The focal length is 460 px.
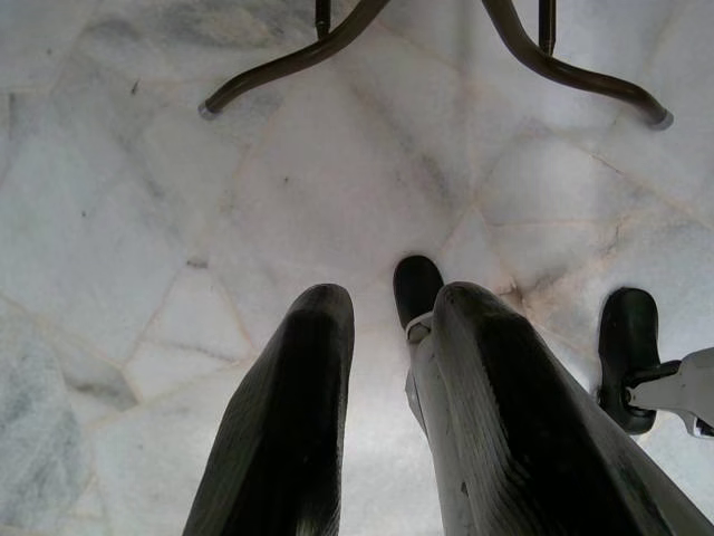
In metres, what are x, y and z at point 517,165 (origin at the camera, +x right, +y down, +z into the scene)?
(0.220, -0.142, 0.637)

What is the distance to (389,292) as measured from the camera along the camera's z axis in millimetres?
650

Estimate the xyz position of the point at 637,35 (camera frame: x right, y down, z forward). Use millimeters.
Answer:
(385, -322, 627)

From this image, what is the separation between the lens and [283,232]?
26.05 inches

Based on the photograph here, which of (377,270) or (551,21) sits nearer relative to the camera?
(551,21)

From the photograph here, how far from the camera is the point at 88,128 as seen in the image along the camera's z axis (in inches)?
27.24

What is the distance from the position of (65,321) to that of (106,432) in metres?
0.183

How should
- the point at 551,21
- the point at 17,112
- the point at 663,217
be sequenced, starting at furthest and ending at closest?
the point at 17,112
the point at 663,217
the point at 551,21

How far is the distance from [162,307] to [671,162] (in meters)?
0.758

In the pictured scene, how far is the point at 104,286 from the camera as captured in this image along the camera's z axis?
27.03 inches

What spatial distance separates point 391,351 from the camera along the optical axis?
650 millimetres

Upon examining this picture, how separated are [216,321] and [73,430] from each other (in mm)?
288

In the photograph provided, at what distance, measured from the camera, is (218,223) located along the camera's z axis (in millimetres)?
670

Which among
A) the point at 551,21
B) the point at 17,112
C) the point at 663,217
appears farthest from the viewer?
the point at 17,112

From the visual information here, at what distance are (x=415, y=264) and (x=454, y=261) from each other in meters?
0.056

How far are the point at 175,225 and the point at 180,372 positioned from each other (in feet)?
0.724

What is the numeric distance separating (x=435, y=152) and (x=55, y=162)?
58.1cm

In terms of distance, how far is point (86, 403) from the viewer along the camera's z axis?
691mm

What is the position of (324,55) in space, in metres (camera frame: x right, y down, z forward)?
(-0.042, -0.240, 0.513)

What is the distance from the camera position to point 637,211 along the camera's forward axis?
0.626 m

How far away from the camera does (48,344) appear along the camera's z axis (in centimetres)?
69.5

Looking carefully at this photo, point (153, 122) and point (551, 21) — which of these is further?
point (153, 122)
